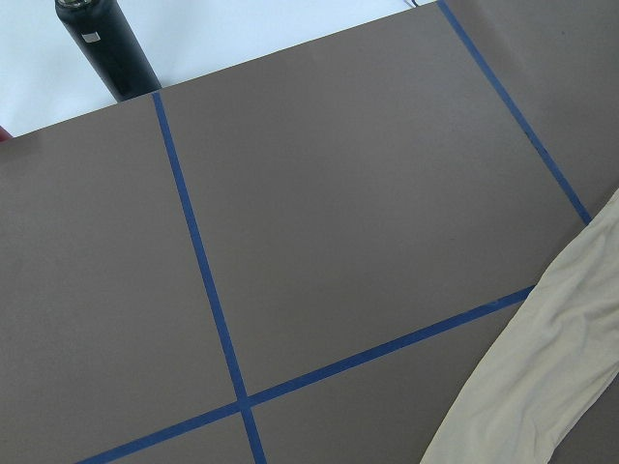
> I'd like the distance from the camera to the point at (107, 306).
473 millimeters
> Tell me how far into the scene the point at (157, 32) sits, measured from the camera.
747 millimeters
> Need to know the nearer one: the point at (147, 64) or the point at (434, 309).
The point at (434, 309)
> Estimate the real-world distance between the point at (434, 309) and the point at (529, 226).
140 millimeters
